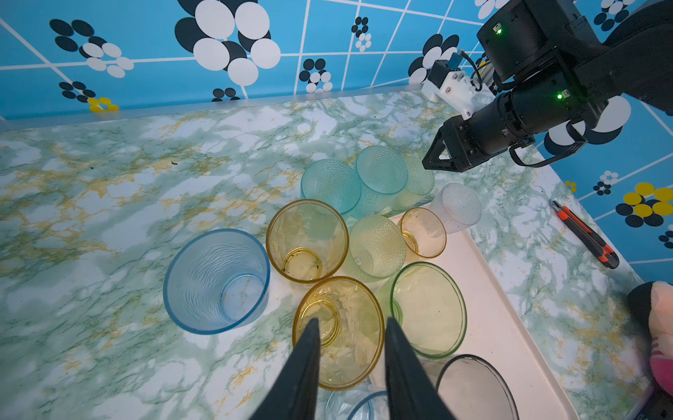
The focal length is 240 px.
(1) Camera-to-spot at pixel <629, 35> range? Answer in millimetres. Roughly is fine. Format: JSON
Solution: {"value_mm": 175}
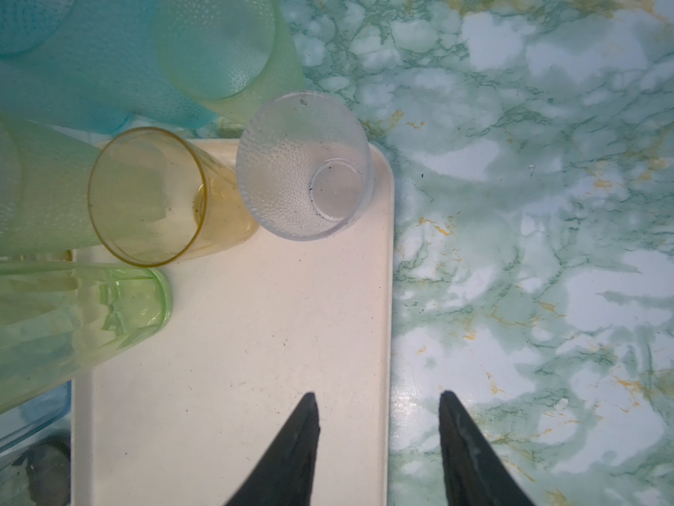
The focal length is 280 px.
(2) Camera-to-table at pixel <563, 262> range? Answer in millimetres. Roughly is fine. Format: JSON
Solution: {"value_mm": 192}
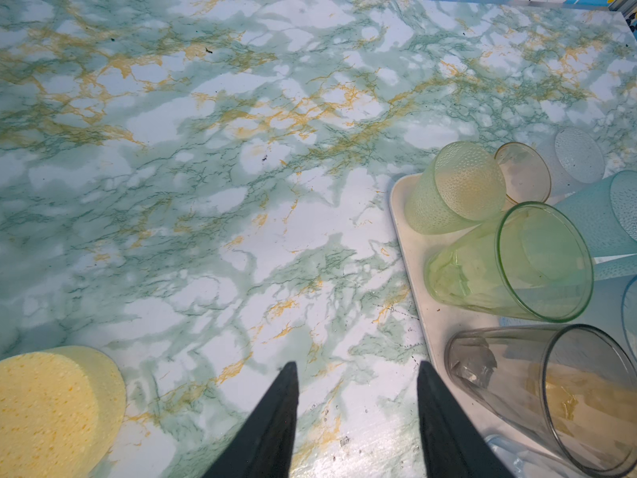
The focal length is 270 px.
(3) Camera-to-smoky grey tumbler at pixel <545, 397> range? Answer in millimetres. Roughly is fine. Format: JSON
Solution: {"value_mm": 151}
